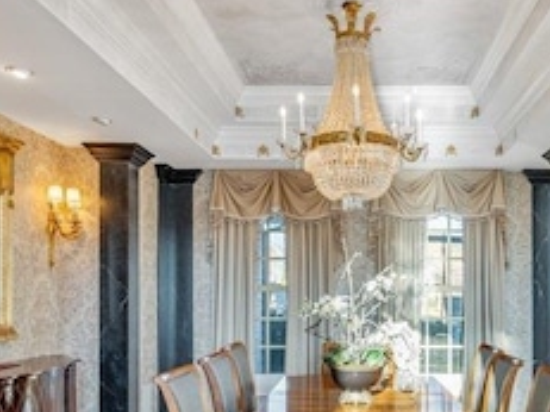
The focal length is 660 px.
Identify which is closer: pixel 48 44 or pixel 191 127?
pixel 48 44

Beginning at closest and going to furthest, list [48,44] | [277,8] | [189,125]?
[48,44], [277,8], [189,125]

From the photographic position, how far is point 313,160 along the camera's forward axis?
3.70 metres

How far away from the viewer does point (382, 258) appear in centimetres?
607

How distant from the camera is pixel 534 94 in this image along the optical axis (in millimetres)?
4157

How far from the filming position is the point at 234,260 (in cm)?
632

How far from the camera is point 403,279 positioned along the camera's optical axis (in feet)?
19.6

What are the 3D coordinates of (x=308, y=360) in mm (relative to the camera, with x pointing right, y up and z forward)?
(324, -1470, 6099)

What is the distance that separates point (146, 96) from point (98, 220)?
1.63 meters

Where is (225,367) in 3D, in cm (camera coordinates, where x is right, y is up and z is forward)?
(-26, -89, 357)

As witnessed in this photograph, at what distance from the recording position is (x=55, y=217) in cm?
496

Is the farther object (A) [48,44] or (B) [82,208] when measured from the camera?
(B) [82,208]

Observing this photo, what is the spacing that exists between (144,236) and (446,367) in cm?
305

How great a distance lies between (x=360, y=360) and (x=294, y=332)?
110 inches

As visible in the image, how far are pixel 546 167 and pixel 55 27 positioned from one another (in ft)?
14.4

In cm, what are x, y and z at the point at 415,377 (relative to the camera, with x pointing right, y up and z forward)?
(86, -105, 386)

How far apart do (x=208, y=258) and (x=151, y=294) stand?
748 millimetres

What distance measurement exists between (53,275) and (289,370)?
2.29 meters

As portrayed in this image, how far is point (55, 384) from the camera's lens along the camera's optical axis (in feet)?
13.2

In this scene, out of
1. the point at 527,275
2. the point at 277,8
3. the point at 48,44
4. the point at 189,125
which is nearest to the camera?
the point at 48,44

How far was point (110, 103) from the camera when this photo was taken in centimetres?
418

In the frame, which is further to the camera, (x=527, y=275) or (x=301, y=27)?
(x=527, y=275)

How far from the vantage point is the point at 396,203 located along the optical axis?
239 inches
